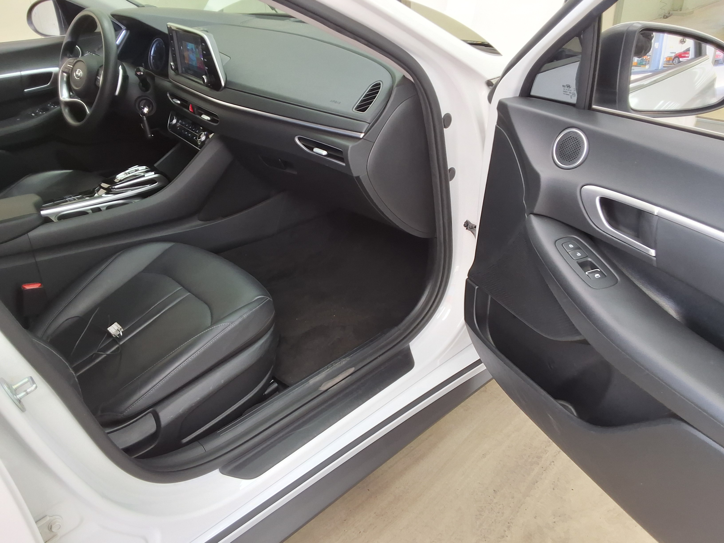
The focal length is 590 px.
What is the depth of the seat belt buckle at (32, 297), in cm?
147.0
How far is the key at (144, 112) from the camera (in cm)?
190.5
